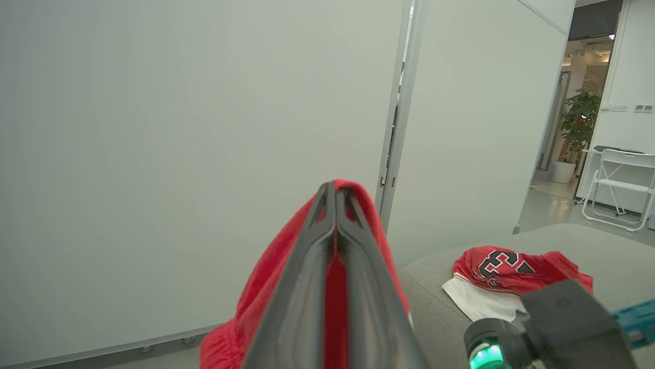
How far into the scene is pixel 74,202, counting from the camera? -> approx. 45.1 centimeters
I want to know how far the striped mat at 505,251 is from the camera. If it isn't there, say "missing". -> missing
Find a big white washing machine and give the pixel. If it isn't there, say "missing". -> missing
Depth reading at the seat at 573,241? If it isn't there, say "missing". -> approx. 78.5 centimeters
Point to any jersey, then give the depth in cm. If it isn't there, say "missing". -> 511,266, 45.4 centimeters
